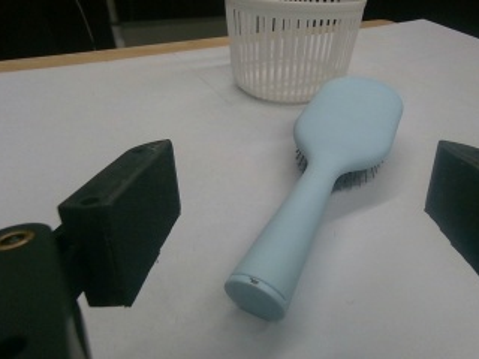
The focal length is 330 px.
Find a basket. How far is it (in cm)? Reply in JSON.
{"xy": [292, 35], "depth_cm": 28.2}
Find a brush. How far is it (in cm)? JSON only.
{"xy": [346, 127], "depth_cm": 23.1}
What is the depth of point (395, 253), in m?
0.196
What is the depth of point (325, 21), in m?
0.284
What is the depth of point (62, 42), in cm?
135.6
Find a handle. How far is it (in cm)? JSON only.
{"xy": [262, 281], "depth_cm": 13.9}
